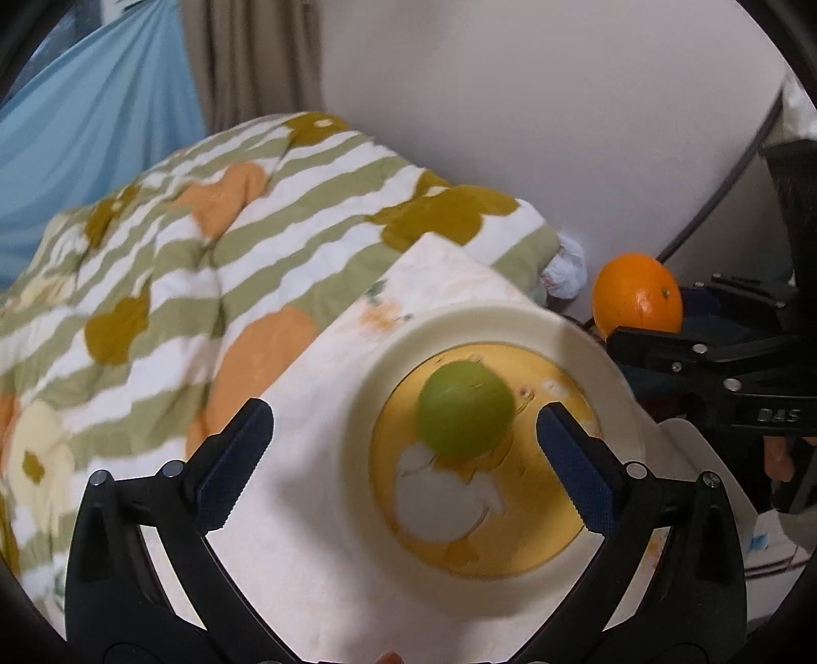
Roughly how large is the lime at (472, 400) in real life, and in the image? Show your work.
Real size ≈ 5.2 cm
Endpoints: (432, 450), (495, 373)
Size in the image = √((495 - 432)² + (450 - 373)²) = 99 px
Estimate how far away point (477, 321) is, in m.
0.207
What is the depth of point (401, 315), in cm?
24.1
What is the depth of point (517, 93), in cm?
52.0
